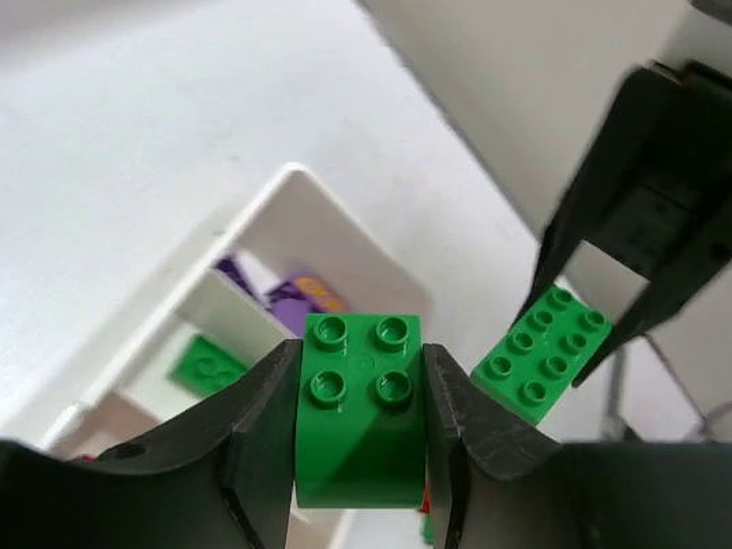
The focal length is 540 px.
Q1. Estimate depth: the point at x=729, y=67.
A1. 20.2 centimetres

Q2. From the camera's point of view, which is nearer: the point at x=595, y=162 or the point at x=370, y=111?
A2. the point at x=595, y=162

Q3. How far off is the point at x=659, y=334 from whoever took this picture?
A3. 84.0 centimetres

Q4. How much farther from the camera is the point at x=368, y=160 than the point at x=731, y=462?
A4. 52.8 centimetres

